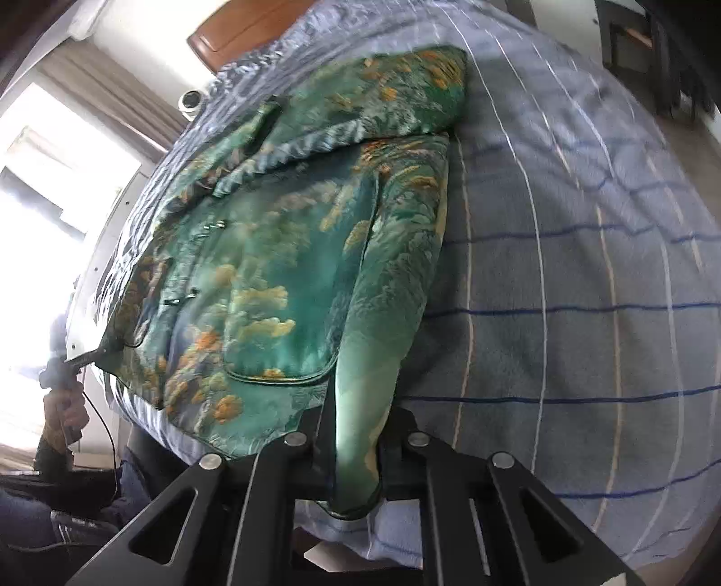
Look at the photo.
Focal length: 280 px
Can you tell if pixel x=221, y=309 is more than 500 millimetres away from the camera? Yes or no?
no

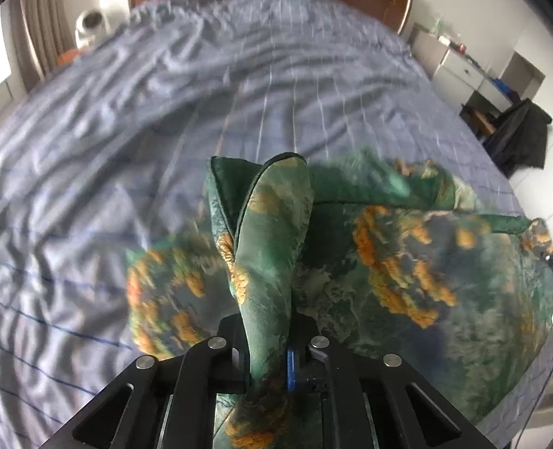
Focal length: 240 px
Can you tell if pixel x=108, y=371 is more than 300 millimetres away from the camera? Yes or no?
no

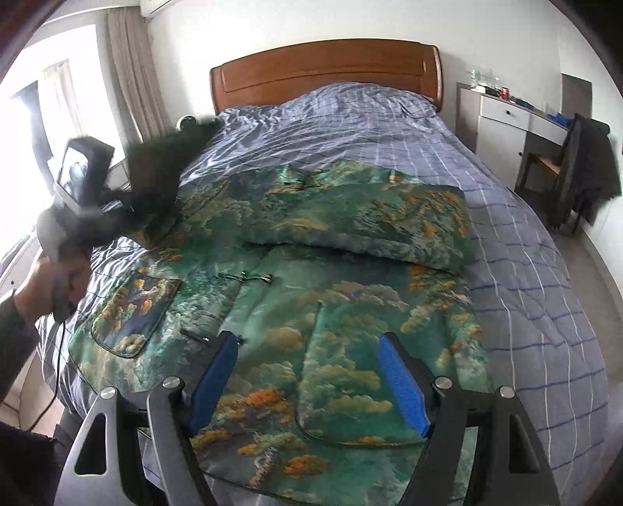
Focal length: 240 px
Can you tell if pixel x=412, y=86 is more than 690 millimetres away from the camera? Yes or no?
yes

